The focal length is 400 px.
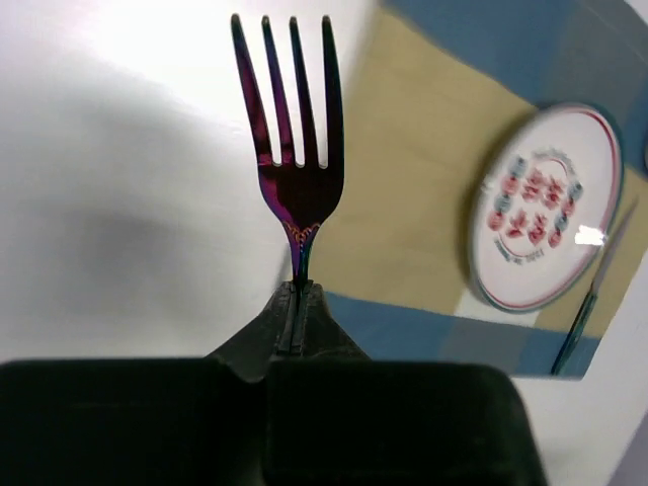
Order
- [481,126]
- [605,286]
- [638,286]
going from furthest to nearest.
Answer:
[638,286]
[605,286]
[481,126]

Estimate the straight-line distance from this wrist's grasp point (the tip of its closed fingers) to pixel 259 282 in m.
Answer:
0.14

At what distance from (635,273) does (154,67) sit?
23.55 inches

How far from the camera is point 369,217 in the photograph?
0.998 ft

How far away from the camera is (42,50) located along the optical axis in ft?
0.63

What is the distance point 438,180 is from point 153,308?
234 mm

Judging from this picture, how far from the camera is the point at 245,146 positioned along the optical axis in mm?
249

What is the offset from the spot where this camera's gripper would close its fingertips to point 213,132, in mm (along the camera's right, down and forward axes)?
(-57, -86, 89)

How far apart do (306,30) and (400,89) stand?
0.08 metres

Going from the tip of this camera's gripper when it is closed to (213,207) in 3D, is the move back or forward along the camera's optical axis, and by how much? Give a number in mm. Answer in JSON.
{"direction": "forward", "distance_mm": 103}

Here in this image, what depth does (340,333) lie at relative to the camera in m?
0.09

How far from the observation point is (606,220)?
42.9 centimetres

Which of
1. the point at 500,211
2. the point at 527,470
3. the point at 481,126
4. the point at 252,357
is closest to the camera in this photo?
the point at 527,470

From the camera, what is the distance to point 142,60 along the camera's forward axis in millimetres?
211

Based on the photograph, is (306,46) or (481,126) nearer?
(306,46)

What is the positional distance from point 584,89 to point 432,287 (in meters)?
0.23

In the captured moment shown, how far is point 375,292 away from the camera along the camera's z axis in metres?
0.33

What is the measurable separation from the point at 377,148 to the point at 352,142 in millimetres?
21

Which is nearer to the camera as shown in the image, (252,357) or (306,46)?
(252,357)

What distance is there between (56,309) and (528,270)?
0.41m

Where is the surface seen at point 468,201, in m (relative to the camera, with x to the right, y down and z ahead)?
(0.131, -0.039, 0.342)

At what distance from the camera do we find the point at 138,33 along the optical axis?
20.7 cm

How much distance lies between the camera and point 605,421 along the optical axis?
2.043ft

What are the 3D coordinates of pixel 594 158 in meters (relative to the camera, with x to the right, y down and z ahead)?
(0.275, -0.087, 0.388)

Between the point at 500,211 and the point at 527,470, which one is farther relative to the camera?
the point at 500,211

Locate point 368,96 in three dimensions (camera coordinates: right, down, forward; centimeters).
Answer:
(3.6, -10.3, 27.2)

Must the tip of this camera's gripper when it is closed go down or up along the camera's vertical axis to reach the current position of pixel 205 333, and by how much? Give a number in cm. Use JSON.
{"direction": "down", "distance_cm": 4.4}
